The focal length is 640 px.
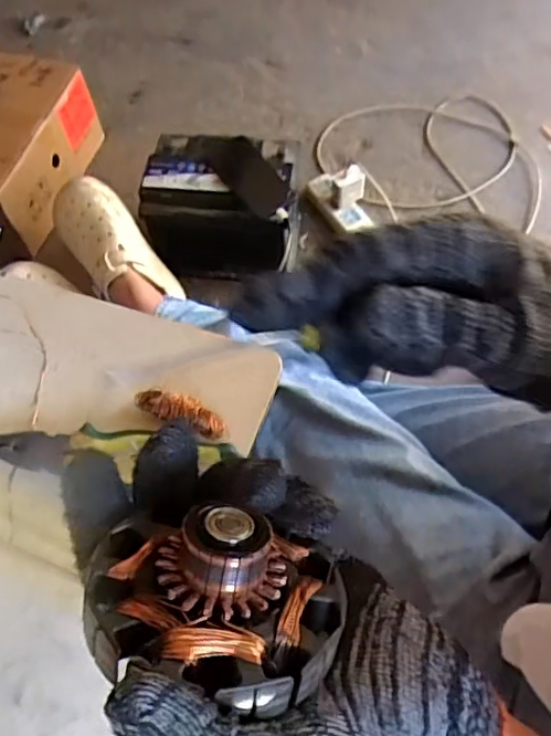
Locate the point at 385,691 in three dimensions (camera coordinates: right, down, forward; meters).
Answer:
(0.033, 0.097, 0.193)

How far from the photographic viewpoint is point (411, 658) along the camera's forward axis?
8.26 inches

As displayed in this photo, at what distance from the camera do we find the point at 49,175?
1116mm

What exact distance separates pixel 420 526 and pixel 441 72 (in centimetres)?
113.6

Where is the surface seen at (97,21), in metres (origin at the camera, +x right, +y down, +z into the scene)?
(-0.394, -0.767, 1.411)

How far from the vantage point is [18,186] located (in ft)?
3.492

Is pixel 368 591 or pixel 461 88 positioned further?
pixel 461 88

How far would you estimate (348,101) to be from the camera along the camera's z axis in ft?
4.088

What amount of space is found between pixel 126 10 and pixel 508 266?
4.725 ft

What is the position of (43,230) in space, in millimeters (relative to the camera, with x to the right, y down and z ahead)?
(-414, -246, 1140)

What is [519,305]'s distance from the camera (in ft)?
0.722

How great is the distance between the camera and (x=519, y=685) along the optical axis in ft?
1.331

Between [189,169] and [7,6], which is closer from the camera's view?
[189,169]

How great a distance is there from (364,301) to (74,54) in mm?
1495

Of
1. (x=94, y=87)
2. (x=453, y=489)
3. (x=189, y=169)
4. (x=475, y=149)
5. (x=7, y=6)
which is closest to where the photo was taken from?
(x=453, y=489)

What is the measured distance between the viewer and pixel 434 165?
3.793 feet

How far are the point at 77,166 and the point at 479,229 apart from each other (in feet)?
3.608

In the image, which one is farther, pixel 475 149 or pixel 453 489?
pixel 475 149

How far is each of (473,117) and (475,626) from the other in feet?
3.500

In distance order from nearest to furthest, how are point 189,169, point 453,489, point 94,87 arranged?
point 453,489 < point 189,169 < point 94,87

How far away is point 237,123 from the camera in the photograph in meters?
1.296

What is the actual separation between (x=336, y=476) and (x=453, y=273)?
12.97 inches

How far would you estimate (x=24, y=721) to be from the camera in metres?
0.427
